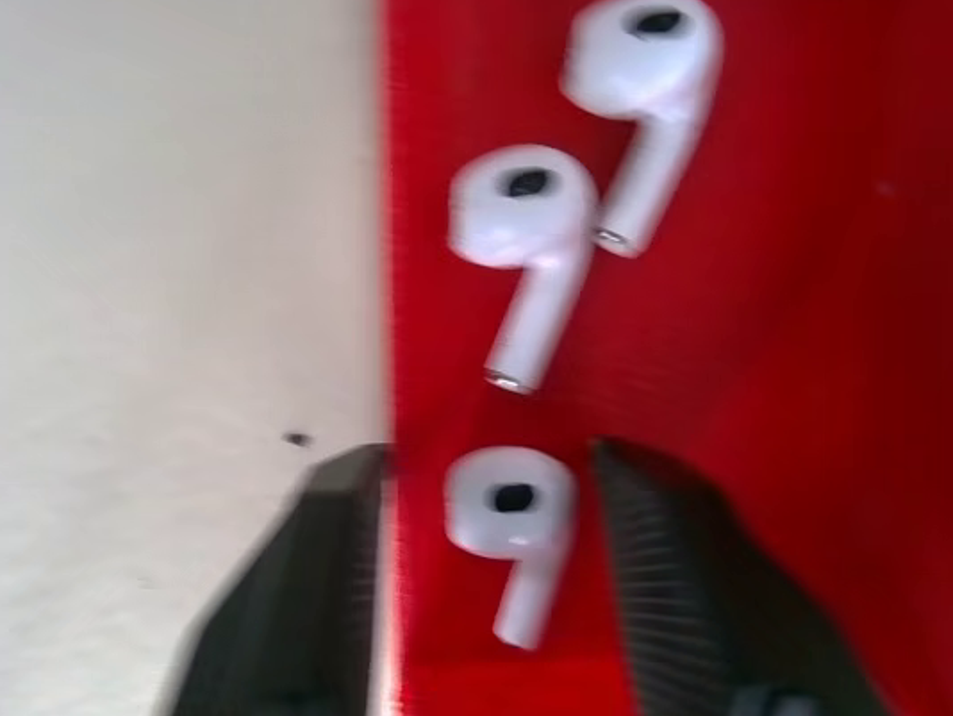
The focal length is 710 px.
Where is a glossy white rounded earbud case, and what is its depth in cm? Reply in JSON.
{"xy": [523, 200], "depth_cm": 8.9}
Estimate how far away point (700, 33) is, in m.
0.086
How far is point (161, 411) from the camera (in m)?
0.106
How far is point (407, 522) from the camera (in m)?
0.101
